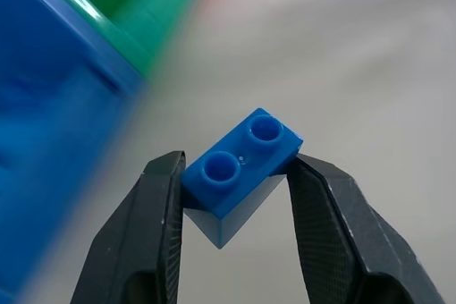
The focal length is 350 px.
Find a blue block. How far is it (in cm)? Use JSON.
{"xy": [236, 173], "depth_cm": 8.9}
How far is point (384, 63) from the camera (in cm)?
22.5
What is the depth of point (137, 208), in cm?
7.2
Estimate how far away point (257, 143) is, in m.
0.093
